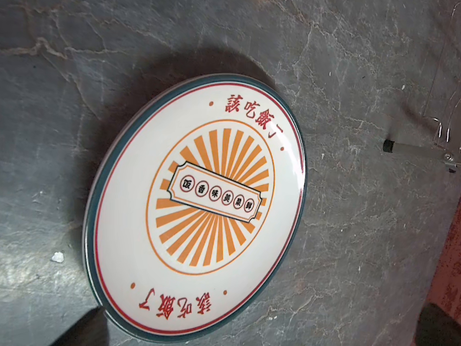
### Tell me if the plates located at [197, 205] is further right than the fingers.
nope

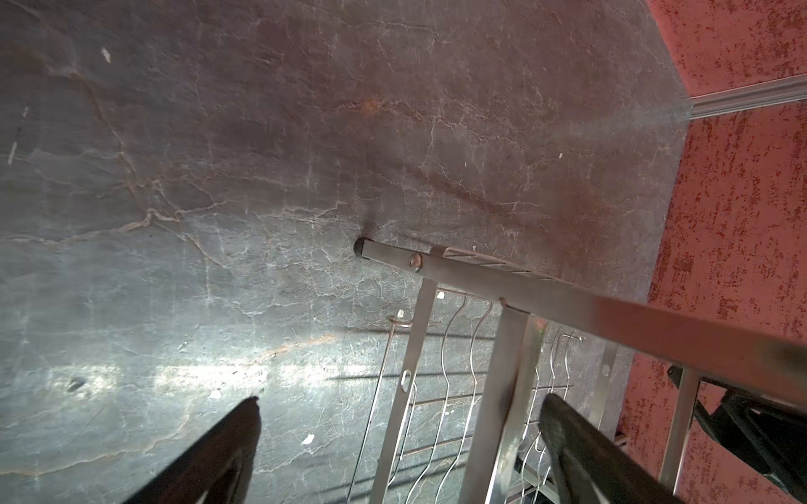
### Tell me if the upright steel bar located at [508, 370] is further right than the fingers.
yep

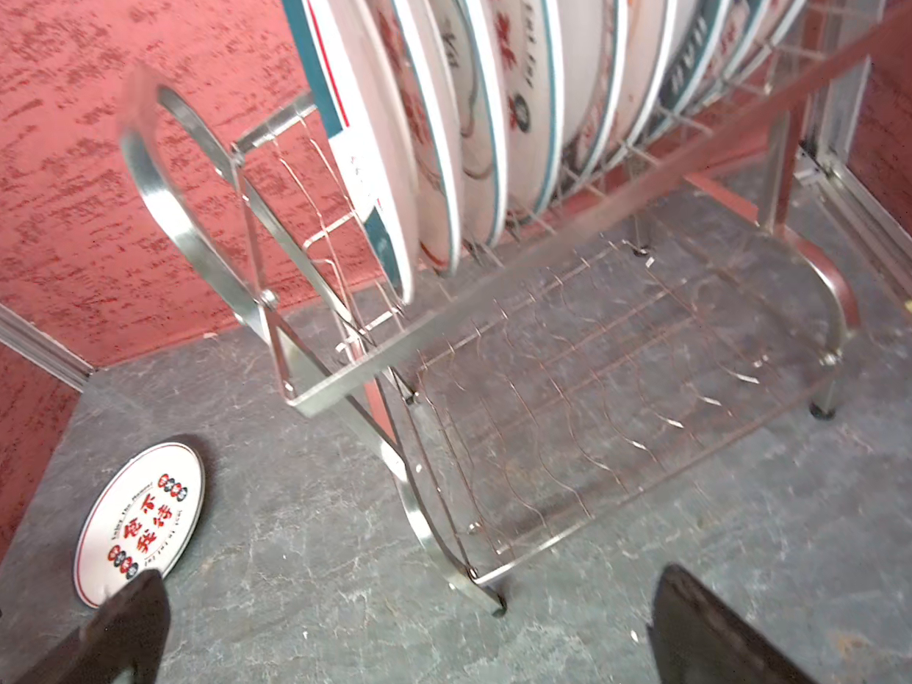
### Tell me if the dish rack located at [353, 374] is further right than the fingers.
nope

